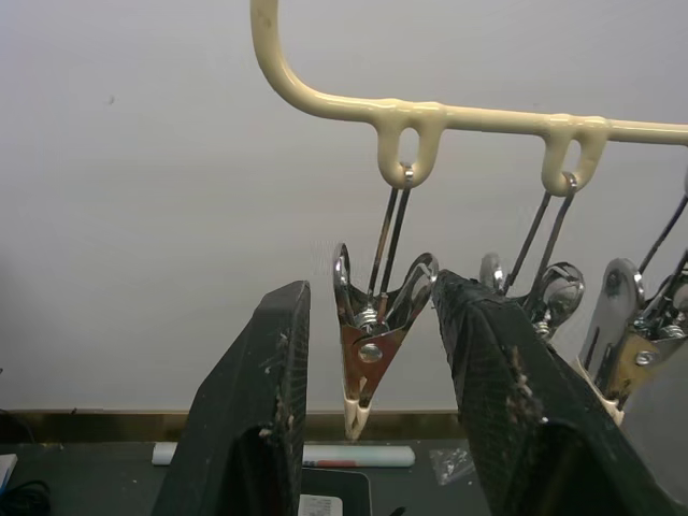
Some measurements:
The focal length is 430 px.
From where this photo was taken, how far away is point (464, 338) in inches? No need to be exact.
Answer: 3 inches
Report the depth value at point (302, 362). Report lengths in inches. No need to be exact.
Answer: 3 inches
I'd like the distance from the camera to point (572, 144). Report lengths in inches. No need to be exact.
Answer: 6 inches
Please report the distance between the lens and point (275, 314). Report lengths in inches. No need to be exact.
Answer: 3 inches
What is the distance between the camera and point (500, 396) in inches? No need to be exact.
Answer: 3 inches
